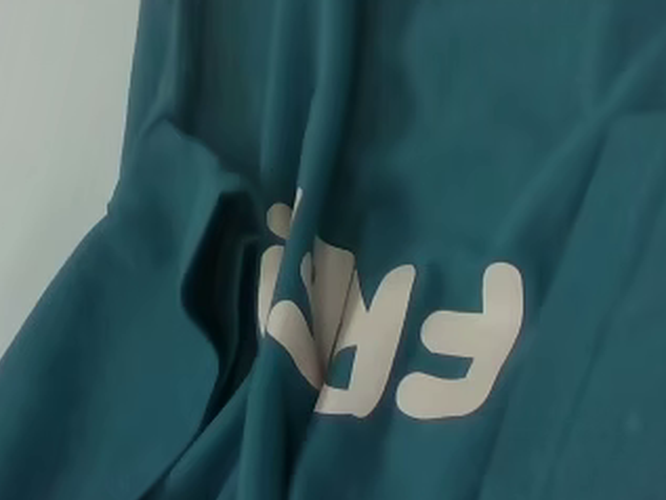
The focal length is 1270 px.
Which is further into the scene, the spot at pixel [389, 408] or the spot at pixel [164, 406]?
Of the spot at pixel [389, 408] and the spot at pixel [164, 406], the one sitting further away is the spot at pixel [164, 406].
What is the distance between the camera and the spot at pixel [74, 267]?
The spot at pixel [74, 267] has a depth from the camera of 479 millimetres.
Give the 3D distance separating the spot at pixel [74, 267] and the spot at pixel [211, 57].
The Euclidean distance from the spot at pixel [74, 267] to the spot at pixel [211, 57] measures 97 millimetres.
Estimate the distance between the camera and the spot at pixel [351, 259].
Measured from the camera, the spot at pixel [351, 259] is 398 millimetres away.
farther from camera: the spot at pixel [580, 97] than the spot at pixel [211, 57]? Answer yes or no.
no
